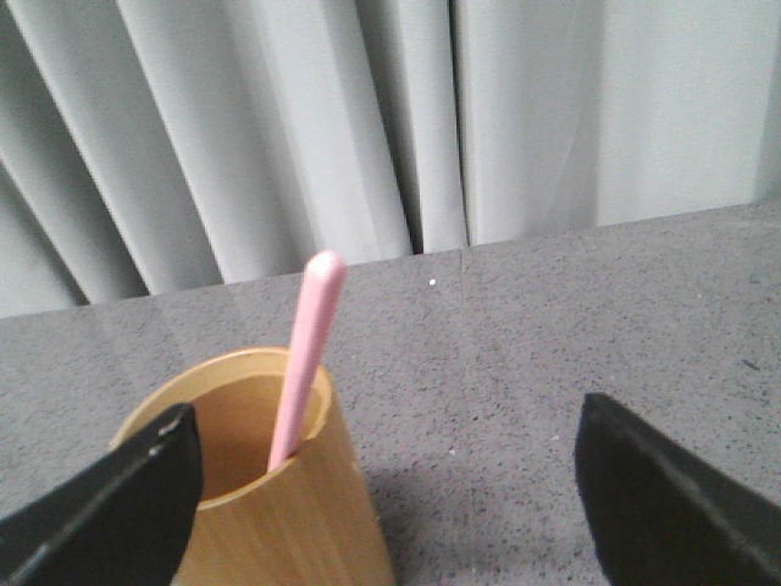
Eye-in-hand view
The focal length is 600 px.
**Question:** What's the fingertip-to-target distance if the target is the wooden cup? Roughly is fine.
**Answer:** 4 in

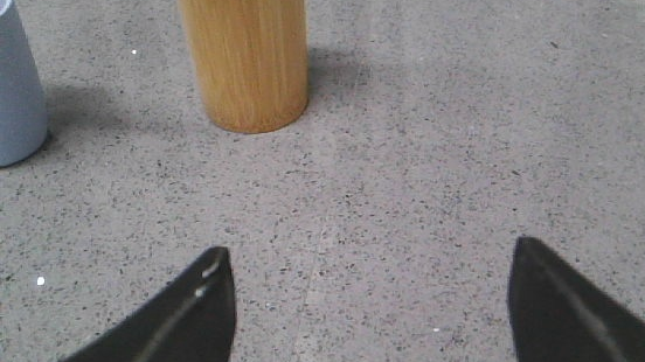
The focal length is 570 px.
**Question:** What's the fingertip-to-target distance if the target is the wooden cup located at (229, 42)? Roughly is fine.
**Answer:** 10 in

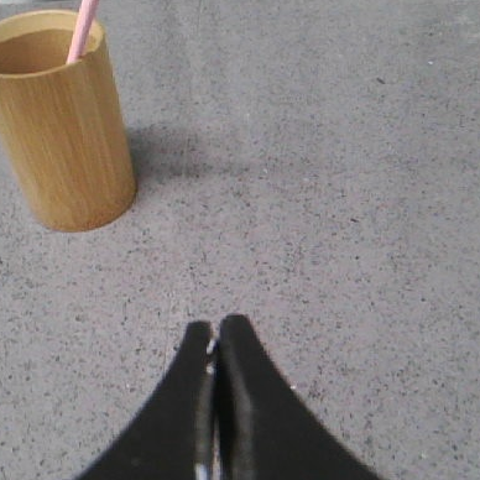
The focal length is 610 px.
**Question:** What's the fingertip-to-target distance if the target is the wooden cup? Roughly is fine.
**Answer:** 11 in

